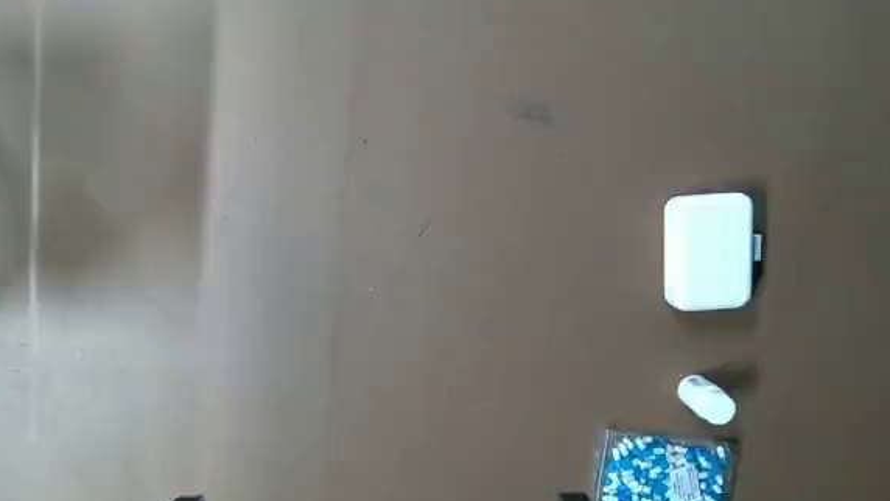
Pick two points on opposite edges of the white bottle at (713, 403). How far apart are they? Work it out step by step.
Actual size ~ 5.9 cm
Opposite edges: (680, 382), (733, 417)
Size in the image = sqrt((733 - 680)**2 + (417 - 382)**2) = 64 px
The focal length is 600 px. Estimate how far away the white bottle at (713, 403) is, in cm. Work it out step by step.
Distance = focal length * actual size / size in the image = 600 * 5.9 / 64 = 55.3 cm
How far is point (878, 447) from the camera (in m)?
0.618
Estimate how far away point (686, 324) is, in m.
0.597
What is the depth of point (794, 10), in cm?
55.1
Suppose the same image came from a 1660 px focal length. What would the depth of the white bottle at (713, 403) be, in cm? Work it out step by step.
Distance = focal length * actual size / size in the image = 1660 * 5.9 / 64 = 153.0 cm
